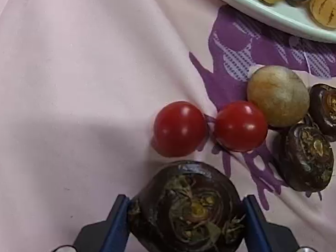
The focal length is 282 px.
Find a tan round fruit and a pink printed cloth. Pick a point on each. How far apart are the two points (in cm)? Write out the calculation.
Tan round fruit: pixel (278, 95), depth ≈ 15.7 cm
Pink printed cloth: pixel (24, 90), depth ≈ 15.8 cm
Offset across the image ≈ 15.7 cm
Depth offset = 15.8 - 15.7 = 0.1 cm
Distance = sqrt(offset across the image^2 + depth offset^2) = sqrt(15.7^2 + 0.1^2) = 15.7 cm
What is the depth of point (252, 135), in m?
0.153
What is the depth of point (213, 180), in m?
0.111
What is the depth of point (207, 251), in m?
0.101
